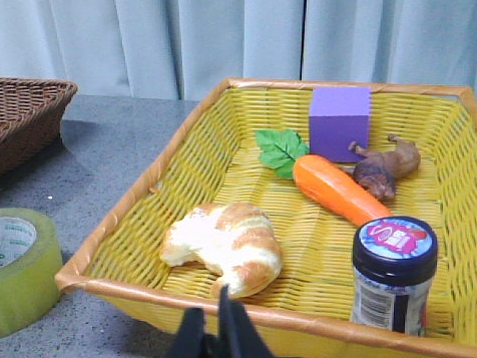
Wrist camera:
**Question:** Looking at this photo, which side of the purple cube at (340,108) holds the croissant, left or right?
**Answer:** left

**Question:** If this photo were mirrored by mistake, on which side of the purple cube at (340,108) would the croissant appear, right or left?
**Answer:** right

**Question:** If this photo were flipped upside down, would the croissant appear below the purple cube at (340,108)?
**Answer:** no

